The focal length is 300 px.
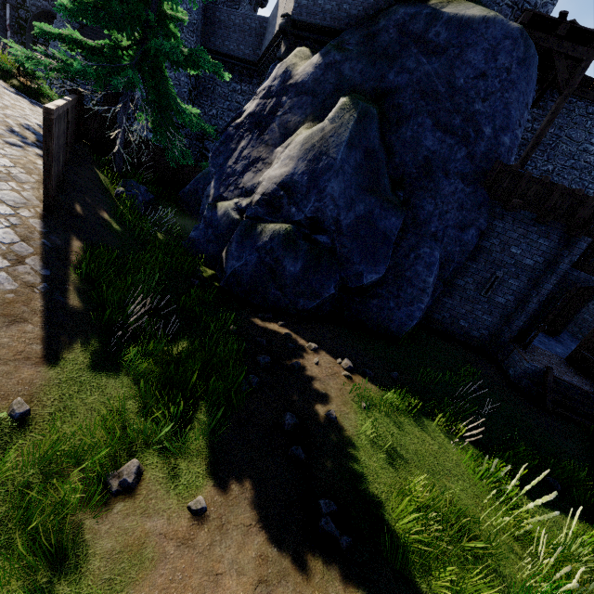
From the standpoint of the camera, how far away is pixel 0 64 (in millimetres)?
11352

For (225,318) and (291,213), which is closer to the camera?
(225,318)

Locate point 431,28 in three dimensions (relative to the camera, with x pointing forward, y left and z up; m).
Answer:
(9.50, -4.29, 8.59)

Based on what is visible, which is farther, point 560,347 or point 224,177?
point 560,347

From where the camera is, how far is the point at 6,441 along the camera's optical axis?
327cm

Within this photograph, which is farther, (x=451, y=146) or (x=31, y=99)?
(x=31, y=99)

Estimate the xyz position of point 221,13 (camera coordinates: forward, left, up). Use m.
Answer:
(20.98, 5.34, 20.03)

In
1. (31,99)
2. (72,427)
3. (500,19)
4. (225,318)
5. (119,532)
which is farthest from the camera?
(31,99)

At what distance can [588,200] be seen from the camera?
8.90 metres

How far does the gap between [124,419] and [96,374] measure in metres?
0.87

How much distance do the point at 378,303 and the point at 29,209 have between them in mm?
8693

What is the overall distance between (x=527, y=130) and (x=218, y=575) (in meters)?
19.6

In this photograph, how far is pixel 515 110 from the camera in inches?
368

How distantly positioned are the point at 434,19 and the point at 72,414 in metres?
13.9

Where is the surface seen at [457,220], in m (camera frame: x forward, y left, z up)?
(9.40, -5.07, 2.42)

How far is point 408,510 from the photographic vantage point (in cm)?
428

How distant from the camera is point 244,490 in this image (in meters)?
3.90

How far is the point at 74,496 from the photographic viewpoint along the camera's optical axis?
2986mm

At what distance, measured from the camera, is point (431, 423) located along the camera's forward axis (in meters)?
6.19

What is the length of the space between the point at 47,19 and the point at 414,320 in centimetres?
4053

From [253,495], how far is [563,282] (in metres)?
11.5

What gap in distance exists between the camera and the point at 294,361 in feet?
21.4

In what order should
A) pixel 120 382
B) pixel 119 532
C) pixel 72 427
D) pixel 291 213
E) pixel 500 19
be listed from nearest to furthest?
pixel 119 532 < pixel 72 427 < pixel 120 382 < pixel 291 213 < pixel 500 19
